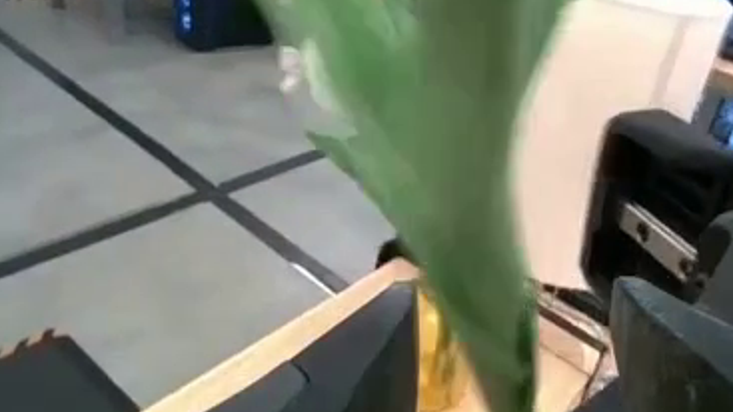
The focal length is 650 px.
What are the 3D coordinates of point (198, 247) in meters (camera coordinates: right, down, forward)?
(-0.527, 0.131, 2.181)

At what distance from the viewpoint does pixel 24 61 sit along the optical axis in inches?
123.29

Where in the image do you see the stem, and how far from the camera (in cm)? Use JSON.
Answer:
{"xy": [500, 353], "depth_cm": 8.9}

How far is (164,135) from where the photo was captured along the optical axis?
107.95 inches

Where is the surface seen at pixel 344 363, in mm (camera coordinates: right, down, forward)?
(-2, 18, 76)

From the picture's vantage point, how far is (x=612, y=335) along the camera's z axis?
0.101 meters

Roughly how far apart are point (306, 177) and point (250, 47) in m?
1.331

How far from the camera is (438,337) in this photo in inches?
16.46

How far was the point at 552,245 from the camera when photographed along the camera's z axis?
0.523 m

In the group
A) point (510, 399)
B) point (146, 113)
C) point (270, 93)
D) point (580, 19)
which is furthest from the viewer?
point (270, 93)

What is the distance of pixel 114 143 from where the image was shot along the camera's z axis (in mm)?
2640

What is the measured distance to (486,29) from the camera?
0.225 feet

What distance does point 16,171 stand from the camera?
2.408m

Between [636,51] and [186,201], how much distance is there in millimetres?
2113

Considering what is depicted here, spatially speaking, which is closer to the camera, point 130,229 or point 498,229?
point 498,229

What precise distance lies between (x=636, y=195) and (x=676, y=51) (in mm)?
290

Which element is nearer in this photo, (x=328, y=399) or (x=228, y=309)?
(x=328, y=399)

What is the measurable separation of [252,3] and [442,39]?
11.896ft
